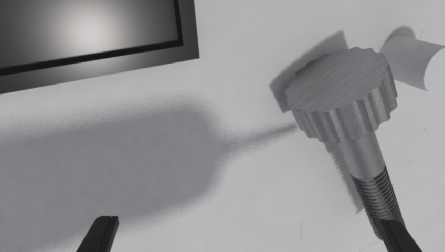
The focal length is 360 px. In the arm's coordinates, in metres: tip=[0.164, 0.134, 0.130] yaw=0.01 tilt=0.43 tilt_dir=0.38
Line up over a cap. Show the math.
Cap: at (417, 63)
Spot straight below the gripper: (202, 159)
Gap right in the image: about 0.106 m
Gap up in the image: about 0.046 m
Image right, in the arm's axes = (cos(yaw), sin(yaw)) = (cos(0.01), sin(0.01)) = (1.000, 0.010)
Image up, in the arm's axes = (-sin(yaw), cos(yaw)) = (-0.010, 1.000)
Move = gap right * image right + gap up * image up = 0.106 * (1.000, 0.010) + 0.046 * (-0.010, 1.000) = (0.106, 0.047) m
New position = tip + move = (0.164, 0.134) + (0.106, 0.047) = (0.270, 0.181) m
Length of the move = sqrt(0.106^2 + 0.047^2) = 0.116 m
Lined up before the move (within 0.02 m)? 0.116 >= 0.02, so no
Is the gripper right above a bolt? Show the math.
Bolt: at (351, 110)
Spot straight below the gripper: (202, 159)
Gap right in the image: about 0.049 m
Gap up in the image: about 0.037 m
Image right, in the arm's axes = (cos(yaw), sin(yaw)) = (cos(0.01), sin(0.01)) = (1.000, 0.010)
Image up, in the arm's axes = (-sin(yaw), cos(yaw)) = (-0.010, 1.000)
Move = gap right * image right + gap up * image up = 0.049 * (1.000, 0.010) + 0.037 * (-0.010, 1.000) = (0.049, 0.037) m
New position = tip + move = (0.164, 0.134) + (0.049, 0.037) = (0.213, 0.171) m
Length of the move = sqrt(0.049^2 + 0.037^2) = 0.061 m
Lined up (within 0.02 m)? 0.061 >= 0.02, so no
